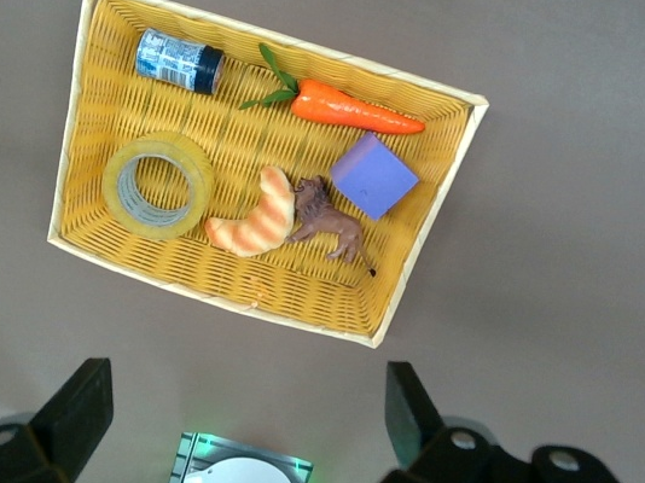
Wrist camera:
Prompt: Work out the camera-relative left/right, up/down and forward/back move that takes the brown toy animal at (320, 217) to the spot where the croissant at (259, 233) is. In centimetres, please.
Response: Left by 6.8 cm; down by 1.8 cm; forward by 0.3 cm

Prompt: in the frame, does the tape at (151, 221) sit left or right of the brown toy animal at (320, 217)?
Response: Left

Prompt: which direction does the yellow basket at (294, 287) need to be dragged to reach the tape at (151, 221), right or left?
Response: Left

